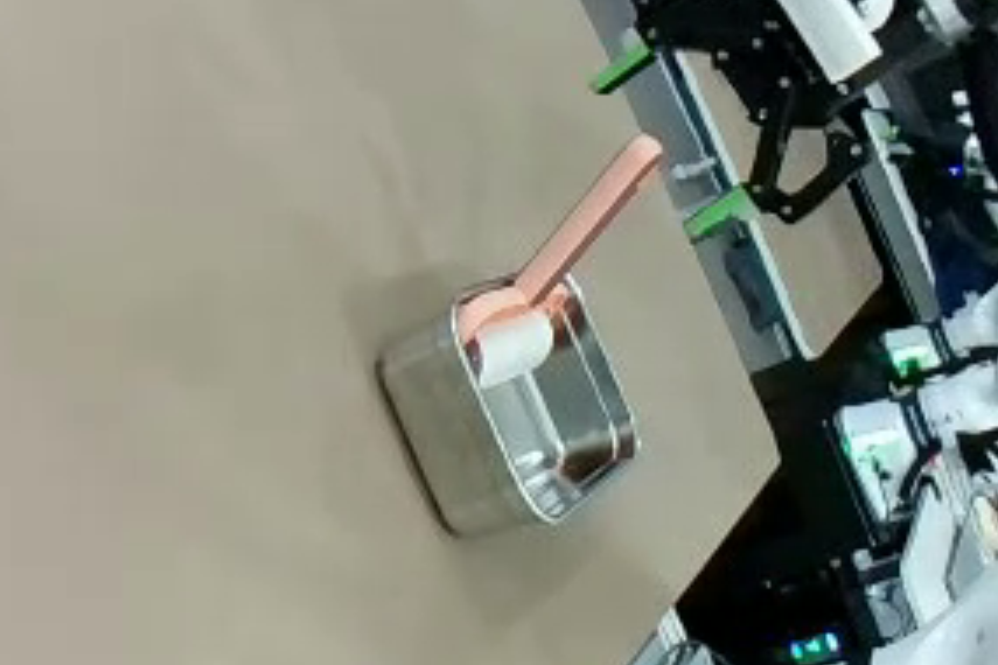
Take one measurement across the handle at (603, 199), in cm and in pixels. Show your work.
Real size ~ 10.9 cm
Endpoints: (522, 295), (654, 141)
Size in the image = sqrt((654 - 522)**2 + (295 - 141)**2) = 203 px
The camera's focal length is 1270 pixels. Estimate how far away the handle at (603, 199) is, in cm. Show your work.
Depth = focal length * real size / size in the image = 1270 * 10.9 / 203 = 68.2 cm
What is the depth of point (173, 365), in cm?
50.8
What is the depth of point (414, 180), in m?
0.755
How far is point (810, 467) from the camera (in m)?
2.102
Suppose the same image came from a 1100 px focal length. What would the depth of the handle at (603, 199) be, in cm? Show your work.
Depth = focal length * real size / size in the image = 1100 * 10.9 / 203 = 59.1 cm
